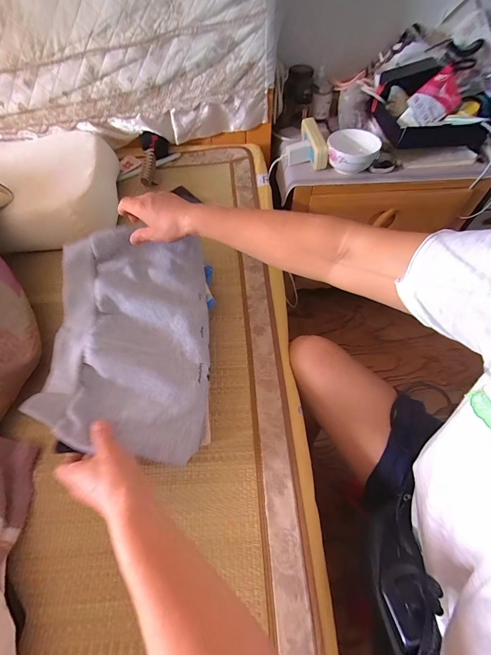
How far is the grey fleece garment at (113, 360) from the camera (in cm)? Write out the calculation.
Edge pixels: (126, 226), (127, 449)
Physical span ≈ 33.5 cm
Apparent span = √((127 − 126)² + (449 − 226)²) = 223 px
Focal length ≈ 290 px
Distance = focal length × physical span / apparent span = 290 × 33.5 / 223 = 43.6 cm
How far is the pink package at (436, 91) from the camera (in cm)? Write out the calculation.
Edge pixels: (405, 112), (454, 71)
Physical span ≈ 15.7 cm
Apparent span = √((454 − 405)² + (112 − 71)²) = 64 px
Distance = focal length × physical span / apparent span = 290 × 15.7 / 64 = 71.1 cm
